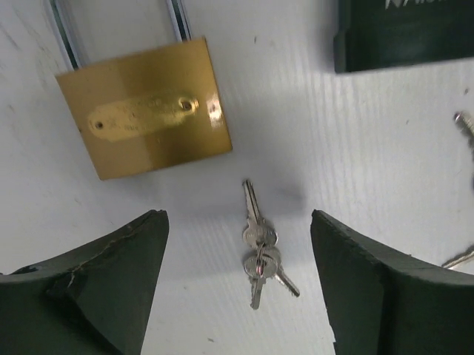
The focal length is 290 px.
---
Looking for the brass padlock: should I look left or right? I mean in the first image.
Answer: left
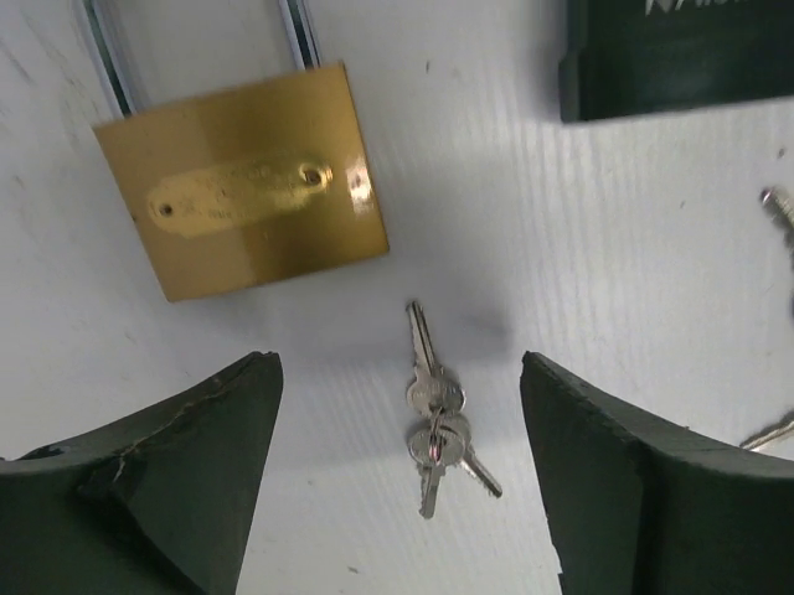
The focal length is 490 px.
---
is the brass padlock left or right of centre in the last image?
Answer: left
